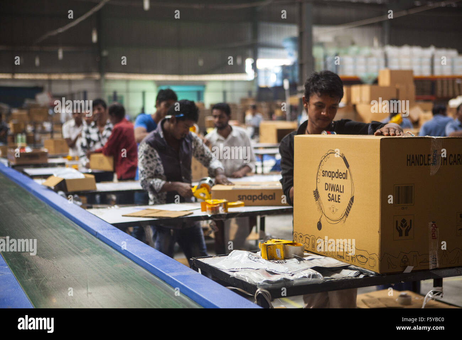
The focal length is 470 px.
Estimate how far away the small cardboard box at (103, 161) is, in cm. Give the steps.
Edges: (89, 162), (113, 162)
Real size ~ 26.1 cm
Size in pixels = 113 - 89 = 24 px
Depth = focal length * real size / size in pixels = 470 * 26.1 / 24 = 511.1 cm
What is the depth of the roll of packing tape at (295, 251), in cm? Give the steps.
Edges: (283, 250), (304, 250)
Real size ~ 8.1 cm
Size in pixels = 304 - 283 = 21 px
Depth = focal length * real size / size in pixels = 470 * 8.1 / 21 = 181.3 cm
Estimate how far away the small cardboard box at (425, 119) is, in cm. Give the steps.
Edges: (418, 123), (431, 113)
Real size ~ 34.4 cm
Size in pixels = sqrt((431 - 418)**2 + (123 - 113)**2) = 16 px
Depth = focal length * real size / size in pixels = 470 * 34.4 / 16 = 1010.5 cm
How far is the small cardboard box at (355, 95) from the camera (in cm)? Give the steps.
Edges: (356, 85), (356, 104)
Real size ~ 38.7 cm
Size in pixels = 104 - 85 = 19 px
Depth = focal length * real size / size in pixels = 470 * 38.7 / 19 = 957.3 cm
